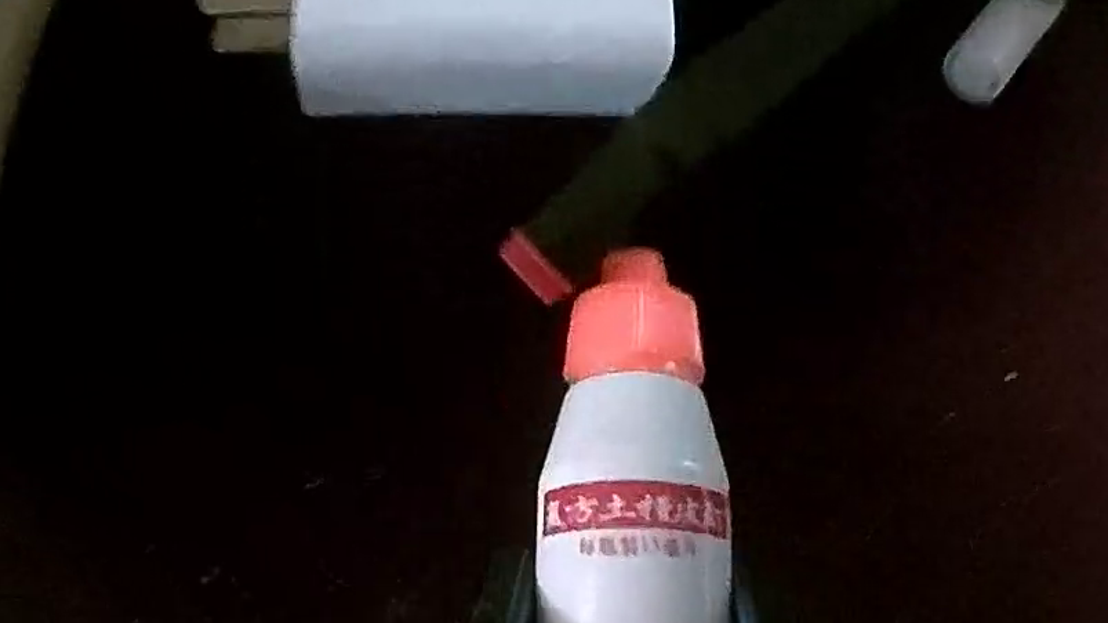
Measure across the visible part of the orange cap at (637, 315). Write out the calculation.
Actual size ≈ 1.8 cm
Edge pixels: (571, 314), (697, 316)
Apparent size = √((697 - 571)² + (316 - 314)²) = 126 px
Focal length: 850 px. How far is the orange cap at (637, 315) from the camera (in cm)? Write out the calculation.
Distance = focal length × actual size / apparent size = 850 × 1.8 / 126 = 12.1 cm
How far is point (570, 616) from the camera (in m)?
0.10
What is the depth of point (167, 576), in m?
0.11
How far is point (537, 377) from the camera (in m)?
0.13
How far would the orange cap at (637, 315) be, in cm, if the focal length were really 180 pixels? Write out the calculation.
Distance = focal length × actual size / apparent size = 180 × 1.8 / 126 = 2.6 cm
